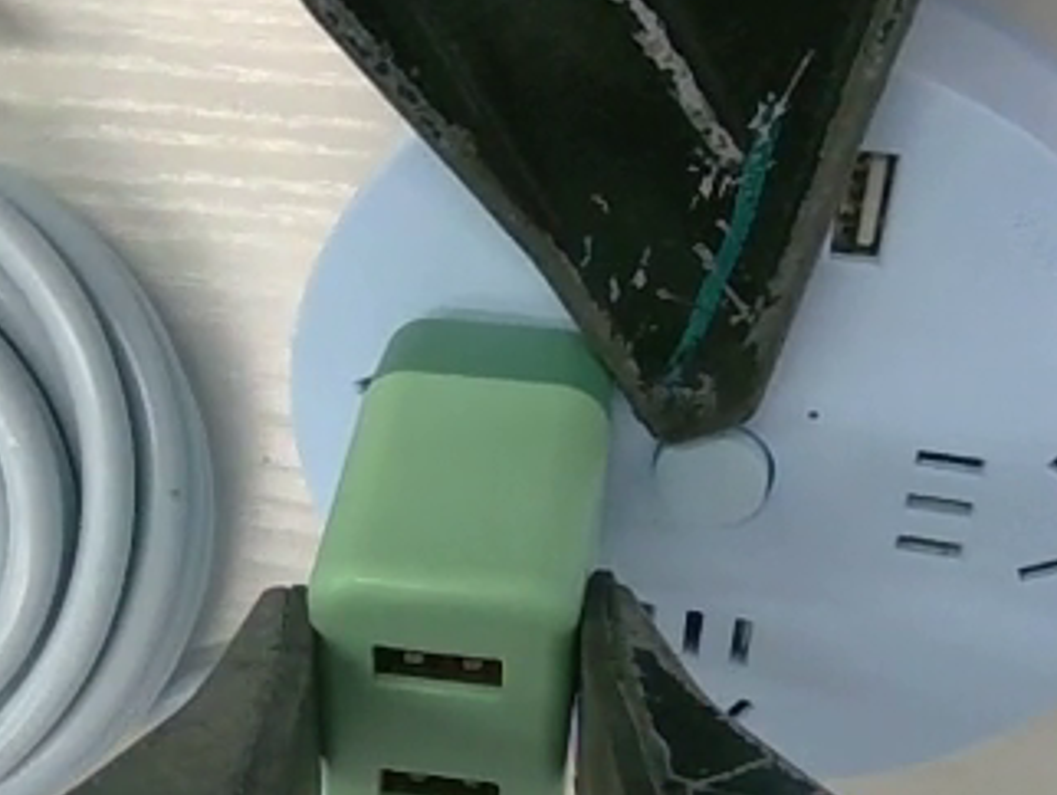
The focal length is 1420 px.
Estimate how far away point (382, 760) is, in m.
0.138
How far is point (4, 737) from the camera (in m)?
0.214
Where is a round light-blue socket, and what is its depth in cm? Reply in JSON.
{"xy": [960, 484], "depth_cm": 16.3}
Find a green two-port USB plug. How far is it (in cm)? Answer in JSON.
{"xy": [457, 563], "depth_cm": 13.1}
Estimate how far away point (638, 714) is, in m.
0.104
